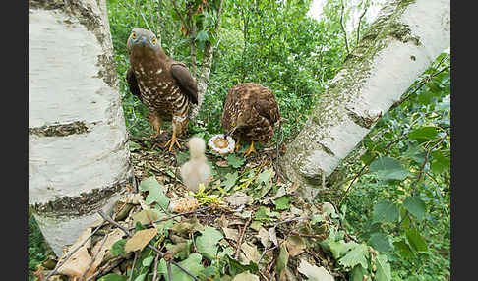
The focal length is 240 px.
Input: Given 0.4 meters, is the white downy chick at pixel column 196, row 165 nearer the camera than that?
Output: no
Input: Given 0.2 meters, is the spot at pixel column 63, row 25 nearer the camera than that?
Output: no
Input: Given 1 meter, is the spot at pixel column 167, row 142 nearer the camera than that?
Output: yes
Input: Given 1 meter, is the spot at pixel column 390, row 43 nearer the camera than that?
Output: yes
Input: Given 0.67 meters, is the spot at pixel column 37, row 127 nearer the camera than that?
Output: yes
